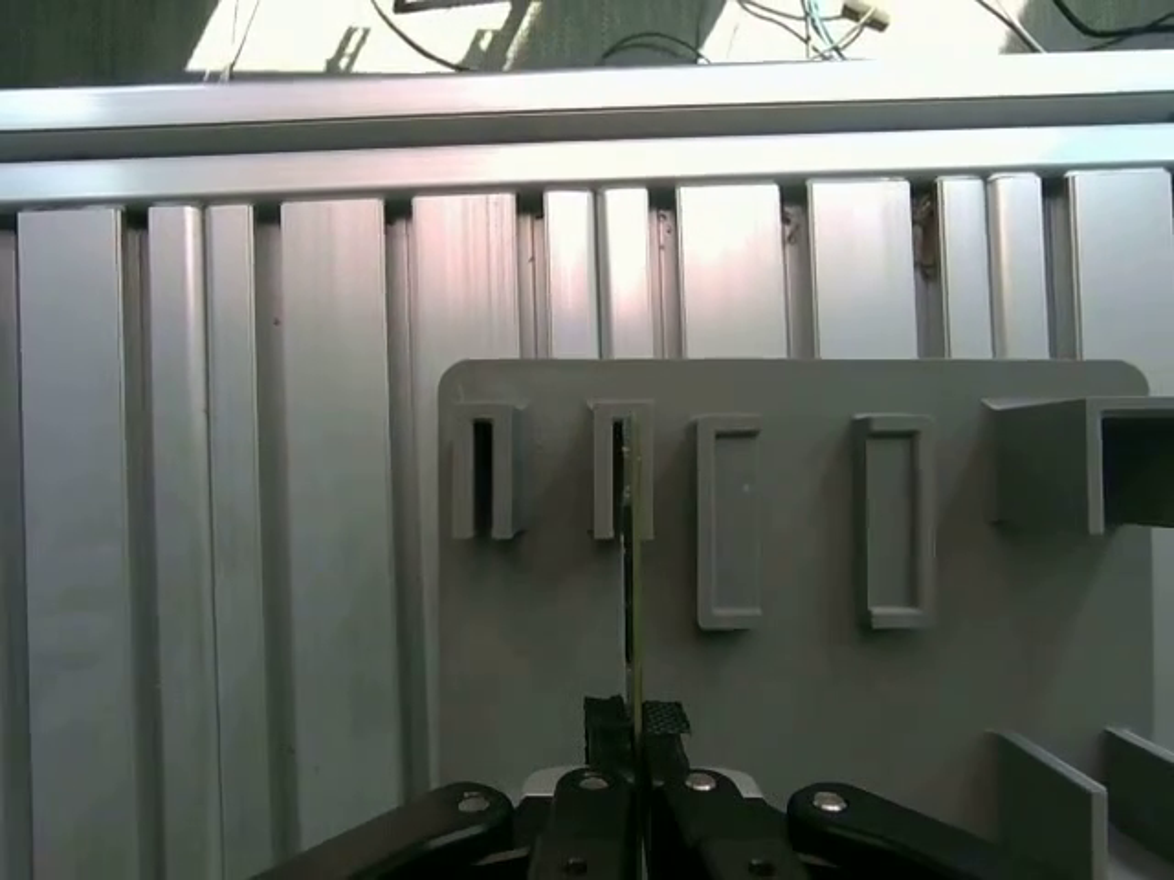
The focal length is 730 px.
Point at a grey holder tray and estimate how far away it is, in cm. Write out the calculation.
Position in the image: (899, 578)
Edge pixels: (439, 619), (1151, 619)
Apparent size = 1151 - 439 = 712 px
Physical size: about 20.5 cm
Distance = focal length * physical size / apparent size = 730 * 20.5 / 712 = 21.0 cm
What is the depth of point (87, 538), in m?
0.215
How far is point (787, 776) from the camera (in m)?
0.206
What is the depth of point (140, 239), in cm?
22.4
